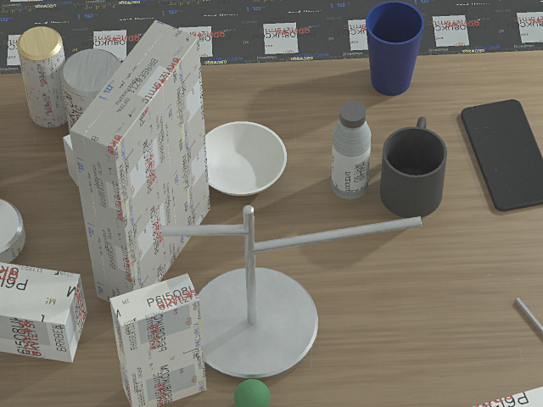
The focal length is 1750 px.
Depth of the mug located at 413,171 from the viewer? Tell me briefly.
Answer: The mug located at 413,171 sits 2.10 metres from the camera.
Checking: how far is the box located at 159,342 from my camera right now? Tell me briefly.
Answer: The distance between the lens and the box located at 159,342 is 1.81 metres.
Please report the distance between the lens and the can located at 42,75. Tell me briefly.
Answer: The can located at 42,75 appears at a camera distance of 2.06 metres.
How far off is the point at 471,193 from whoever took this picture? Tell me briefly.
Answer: From the viewpoint of this photo, the point at 471,193 is 2.08 metres away.
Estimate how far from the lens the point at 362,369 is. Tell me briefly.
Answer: The point at 362,369 sits 1.94 metres from the camera.
